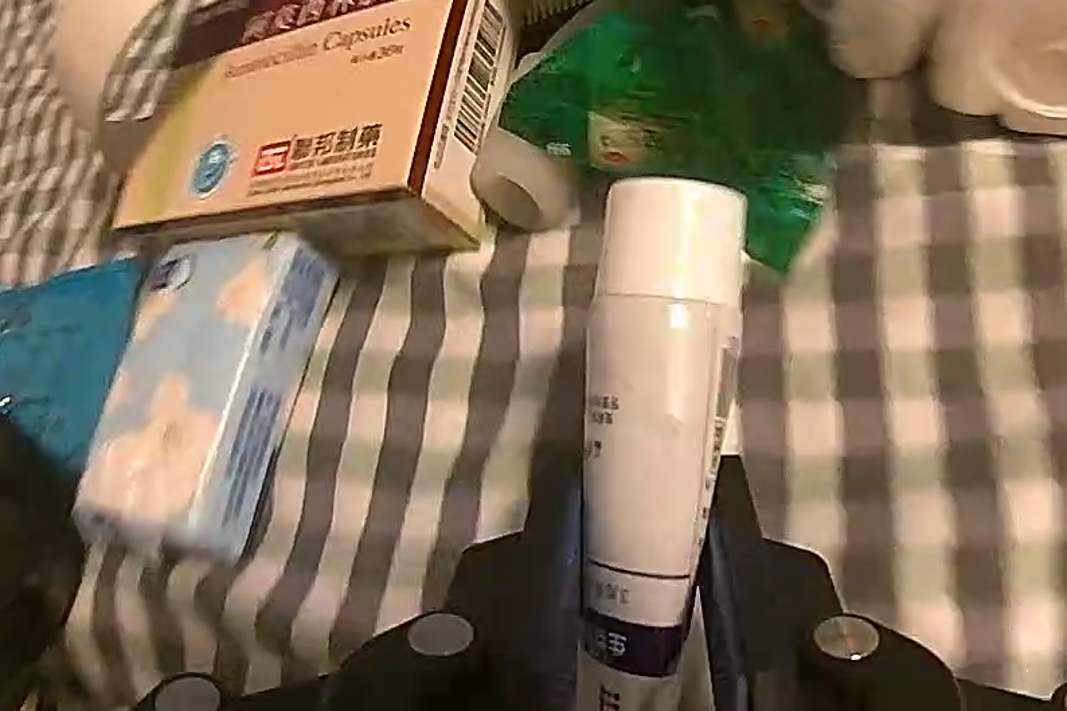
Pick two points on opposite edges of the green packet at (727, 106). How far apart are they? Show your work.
Physical size: about 6.1 cm
Opposite edges: (564, 31), (835, 156)
Size in the image = sqrt((835 - 564)^2 + (156 - 31)^2) = 298 px
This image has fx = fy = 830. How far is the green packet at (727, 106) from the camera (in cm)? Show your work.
Depth = focal length * physical size / size in the image = 830 * 6.1 / 298 = 17.0 cm
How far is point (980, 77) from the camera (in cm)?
15.1
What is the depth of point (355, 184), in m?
0.158
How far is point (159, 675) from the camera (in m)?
0.147
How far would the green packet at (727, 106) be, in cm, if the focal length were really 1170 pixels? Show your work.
Depth = focal length * physical size / size in the image = 1170 * 6.1 / 298 = 23.9 cm
